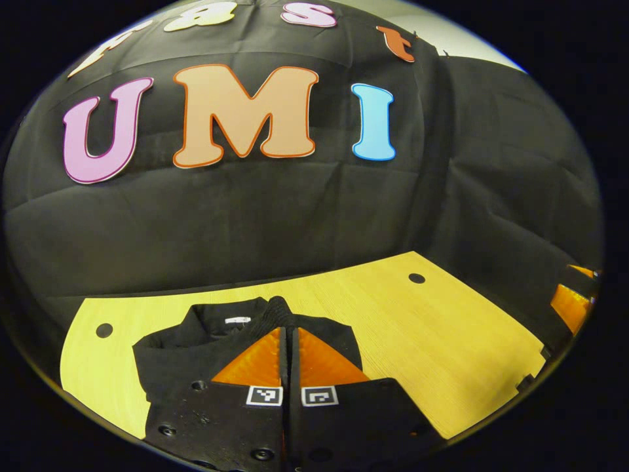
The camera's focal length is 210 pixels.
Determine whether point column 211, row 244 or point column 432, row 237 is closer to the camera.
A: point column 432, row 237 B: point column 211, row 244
B
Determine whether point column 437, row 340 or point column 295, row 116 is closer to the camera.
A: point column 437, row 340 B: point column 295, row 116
A
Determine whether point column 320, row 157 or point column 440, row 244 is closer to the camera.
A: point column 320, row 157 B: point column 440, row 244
A
